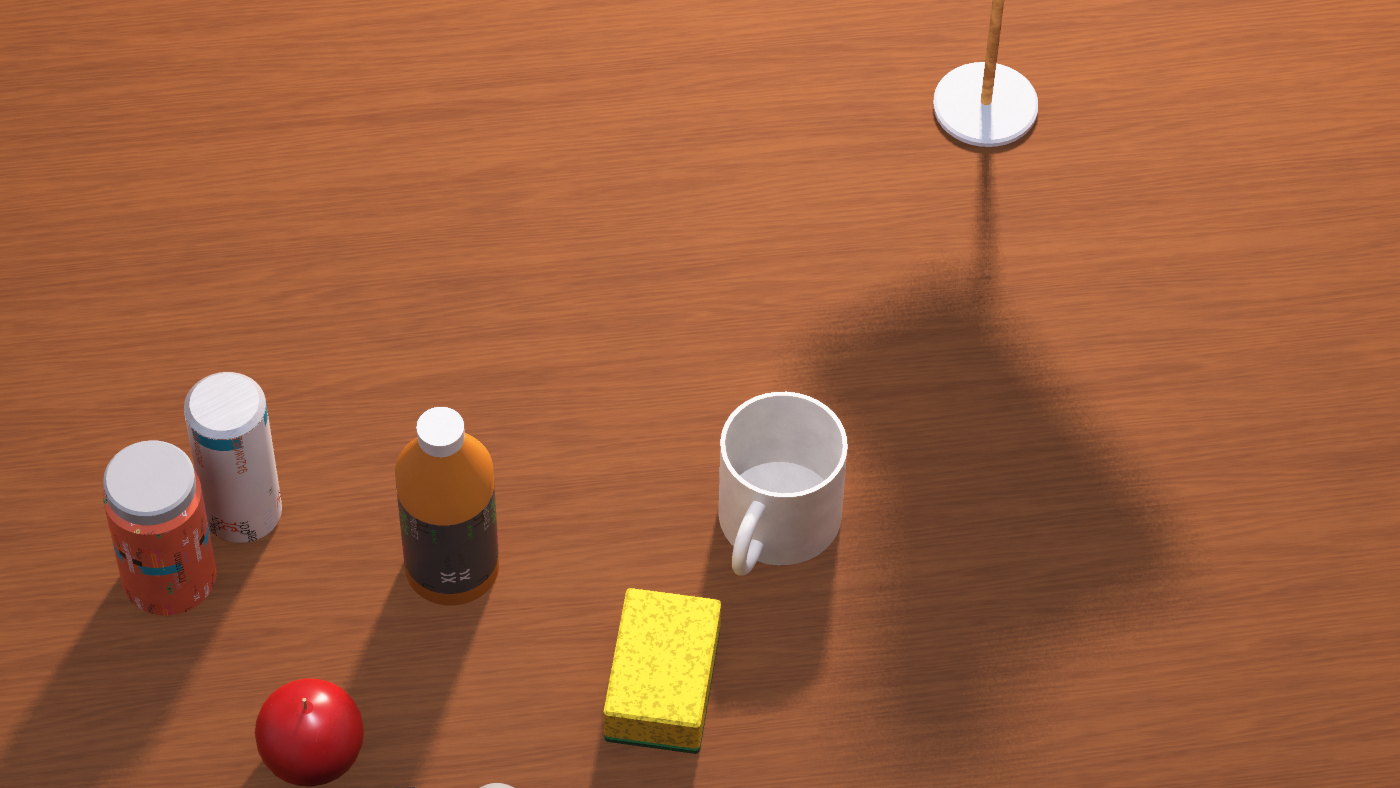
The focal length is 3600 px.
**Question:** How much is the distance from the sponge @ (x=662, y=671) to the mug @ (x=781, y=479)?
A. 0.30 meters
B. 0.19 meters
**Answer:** B. 0.19 meters

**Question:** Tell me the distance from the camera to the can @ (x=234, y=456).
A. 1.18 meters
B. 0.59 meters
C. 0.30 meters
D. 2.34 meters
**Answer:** D. 2.34 meters

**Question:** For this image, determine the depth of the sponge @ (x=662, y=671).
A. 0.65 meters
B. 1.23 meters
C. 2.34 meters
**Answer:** C. 2.34 meters

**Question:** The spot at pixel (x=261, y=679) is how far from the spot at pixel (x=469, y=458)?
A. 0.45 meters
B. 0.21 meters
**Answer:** B. 0.21 meters

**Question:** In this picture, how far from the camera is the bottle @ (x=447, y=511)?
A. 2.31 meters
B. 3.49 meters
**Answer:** A. 2.31 meters

